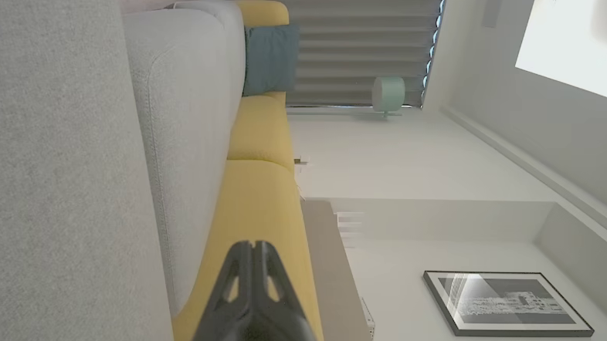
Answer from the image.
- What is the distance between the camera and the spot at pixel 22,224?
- 0.18 meters.
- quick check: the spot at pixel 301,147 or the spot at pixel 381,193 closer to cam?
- The spot at pixel 381,193.
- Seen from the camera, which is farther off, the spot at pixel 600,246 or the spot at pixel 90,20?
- The spot at pixel 600,246.
